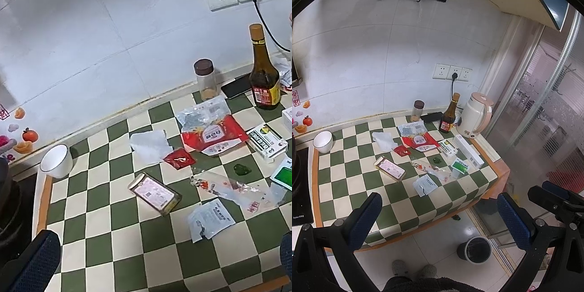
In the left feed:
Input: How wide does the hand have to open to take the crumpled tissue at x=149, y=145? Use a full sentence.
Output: The width of the crumpled tissue at x=149, y=145 is 10.0 centimeters.
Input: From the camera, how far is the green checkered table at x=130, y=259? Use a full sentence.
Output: From the viewpoint of this photo, the green checkered table at x=130, y=259 is 51.0 centimeters away.
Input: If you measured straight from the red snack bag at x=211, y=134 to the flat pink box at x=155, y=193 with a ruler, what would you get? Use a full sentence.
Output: Measured point to point, the red snack bag at x=211, y=134 and the flat pink box at x=155, y=193 are 20.3 centimeters apart.
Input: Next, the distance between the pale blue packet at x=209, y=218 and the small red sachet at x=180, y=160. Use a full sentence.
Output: The estimated distance from the small red sachet at x=180, y=160 to the pale blue packet at x=209, y=218 is 17.5 centimeters.
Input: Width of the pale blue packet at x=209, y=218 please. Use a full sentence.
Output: A grasp on the pale blue packet at x=209, y=218 requires a jaw opening of about 8.5 centimeters.
